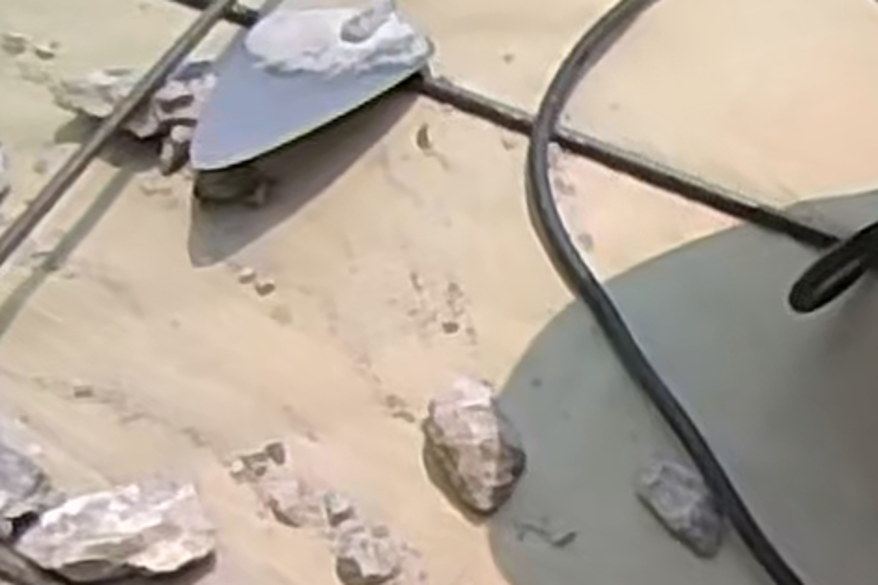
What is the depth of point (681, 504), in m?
0.508
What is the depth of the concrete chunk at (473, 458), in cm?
51.9
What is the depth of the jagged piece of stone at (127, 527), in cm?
50.1
